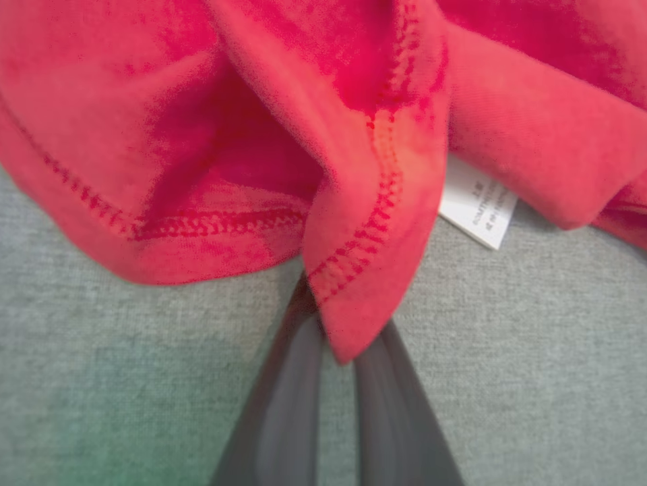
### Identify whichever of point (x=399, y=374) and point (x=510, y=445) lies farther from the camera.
Point (x=510, y=445).

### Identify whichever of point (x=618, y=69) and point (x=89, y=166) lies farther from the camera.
Point (x=618, y=69).

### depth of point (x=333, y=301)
6.8 cm.

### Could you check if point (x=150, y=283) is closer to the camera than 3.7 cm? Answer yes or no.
No.

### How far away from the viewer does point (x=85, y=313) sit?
7.4 cm.

